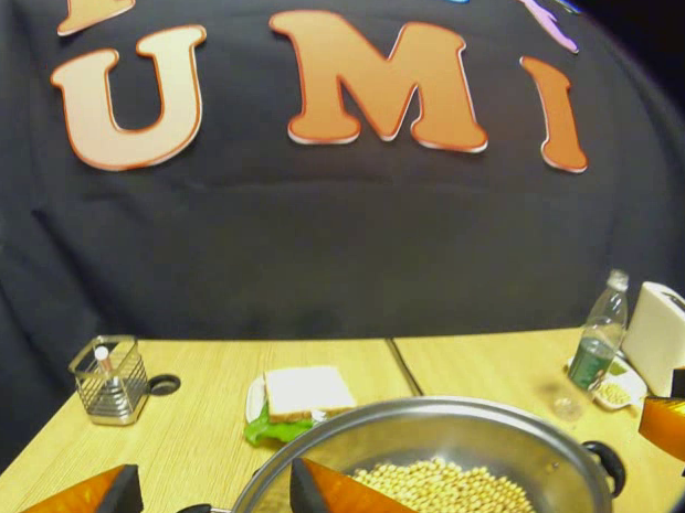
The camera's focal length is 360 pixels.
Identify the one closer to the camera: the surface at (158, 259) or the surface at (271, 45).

surface at (271, 45)

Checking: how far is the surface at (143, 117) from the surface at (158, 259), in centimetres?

30.7

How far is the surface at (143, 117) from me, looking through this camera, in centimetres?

50.4

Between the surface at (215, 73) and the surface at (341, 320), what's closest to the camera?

surface at (215, 73)

